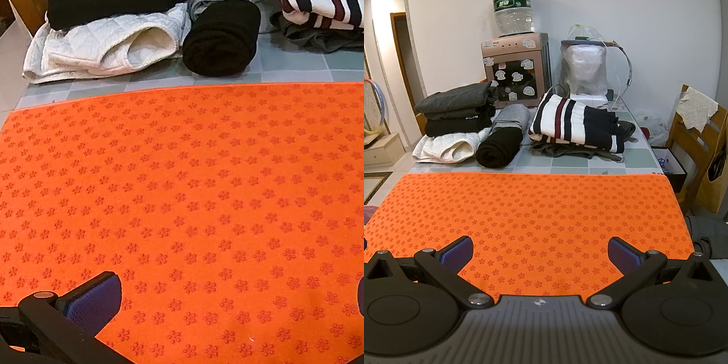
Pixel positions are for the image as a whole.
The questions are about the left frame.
The range from the camera to the point at (118, 97) is 511 mm.
The image puts the orange flower-patterned mat @ (246, 189) at a depth of 374 mm.
The range from the camera to the point at (37, 142) is 487 mm.
The white quilted garment @ (105, 44) lies at roughly 504 mm from the camera.
